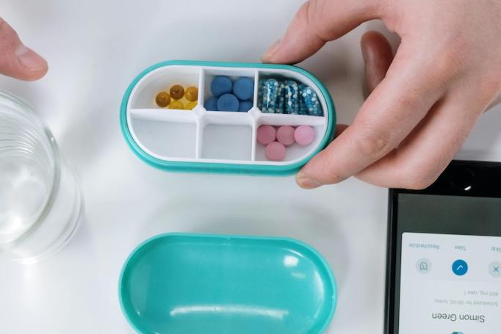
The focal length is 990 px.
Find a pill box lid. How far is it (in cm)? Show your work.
Position in the image: (228, 292)
Edges: (120, 287), (333, 296)
Apparent size = √((333 − 120)² + (296 − 287)²) = 213 px
Physical size ≈ 10.0 cm
Distance from the camera = focal length × physical size ÷ apparent size = 990 × 10.0 ÷ 213 = 46.5 cm
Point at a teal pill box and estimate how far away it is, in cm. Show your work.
Position in the image: (216, 126)
Edges: (120, 117), (333, 126)
Apparent size = √((333 − 120)² + (126 − 117)²) = 213 px
Physical size ≈ 9.6 cm
Distance from the camera = focal length × physical size ÷ apparent size = 990 × 9.6 ÷ 213 = 44.6 cm
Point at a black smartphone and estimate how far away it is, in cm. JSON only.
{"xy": [458, 316], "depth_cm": 45.9}
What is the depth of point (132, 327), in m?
0.458
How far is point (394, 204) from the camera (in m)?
0.458
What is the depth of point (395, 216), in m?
0.458
